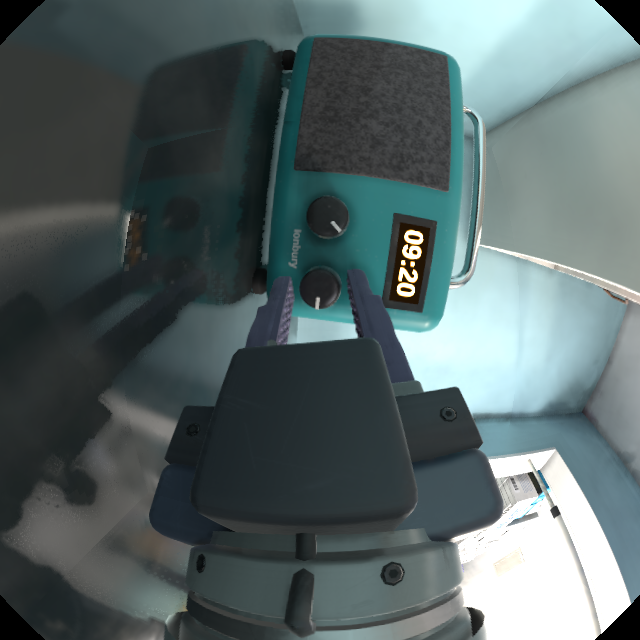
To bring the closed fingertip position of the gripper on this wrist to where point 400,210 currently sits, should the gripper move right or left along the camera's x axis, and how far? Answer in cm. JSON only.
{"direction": "right", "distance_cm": 5.4}

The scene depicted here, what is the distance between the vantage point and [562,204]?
9.44 inches

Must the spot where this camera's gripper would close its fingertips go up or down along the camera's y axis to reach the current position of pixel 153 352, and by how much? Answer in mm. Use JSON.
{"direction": "down", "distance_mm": 37}

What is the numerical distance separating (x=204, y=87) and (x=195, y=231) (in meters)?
0.071

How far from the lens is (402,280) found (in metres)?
0.168

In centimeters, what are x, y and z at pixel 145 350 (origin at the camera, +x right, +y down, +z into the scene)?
(-6.6, 1.2, 8.0)

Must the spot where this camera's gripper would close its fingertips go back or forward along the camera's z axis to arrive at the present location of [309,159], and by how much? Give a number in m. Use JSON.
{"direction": "back", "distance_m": 0.019}

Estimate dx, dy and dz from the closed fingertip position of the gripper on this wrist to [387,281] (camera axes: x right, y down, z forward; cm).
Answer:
(4.7, -0.3, 0.3)

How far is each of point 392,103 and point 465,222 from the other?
600 mm

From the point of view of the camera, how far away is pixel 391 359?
88 millimetres

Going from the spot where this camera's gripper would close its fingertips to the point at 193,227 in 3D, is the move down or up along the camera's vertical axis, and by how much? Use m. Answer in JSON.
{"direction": "up", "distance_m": 0.018}

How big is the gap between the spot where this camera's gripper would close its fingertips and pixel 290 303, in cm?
2.6

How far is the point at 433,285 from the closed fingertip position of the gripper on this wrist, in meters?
0.081

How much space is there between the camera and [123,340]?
6.8 cm

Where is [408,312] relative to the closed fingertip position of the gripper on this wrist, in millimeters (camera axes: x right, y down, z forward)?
(64, 19, 8)

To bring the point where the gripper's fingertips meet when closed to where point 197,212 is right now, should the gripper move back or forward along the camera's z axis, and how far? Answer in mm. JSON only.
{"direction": "back", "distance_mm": 66}

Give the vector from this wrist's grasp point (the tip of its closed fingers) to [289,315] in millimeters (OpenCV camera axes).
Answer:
(-17, 21, -23)

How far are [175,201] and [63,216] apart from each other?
0.052 m

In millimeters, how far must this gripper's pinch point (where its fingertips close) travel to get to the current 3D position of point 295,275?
20

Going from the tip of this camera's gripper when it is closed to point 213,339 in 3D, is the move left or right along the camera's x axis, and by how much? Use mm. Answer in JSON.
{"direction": "left", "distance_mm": 62}
